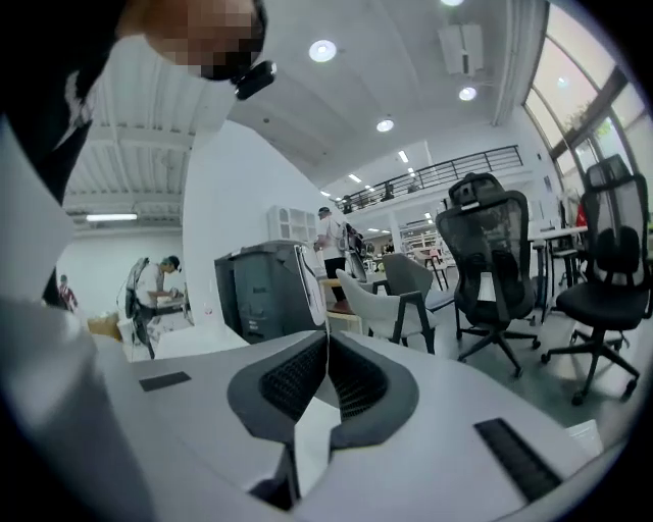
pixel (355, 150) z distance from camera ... 5.63 m.
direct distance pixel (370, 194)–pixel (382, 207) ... 1.07 m.
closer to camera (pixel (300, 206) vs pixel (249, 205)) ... Pixel (249, 205).
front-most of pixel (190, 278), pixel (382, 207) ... Pixel (190, 278).
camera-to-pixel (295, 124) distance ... 4.56 m.
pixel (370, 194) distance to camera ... 6.25 m.
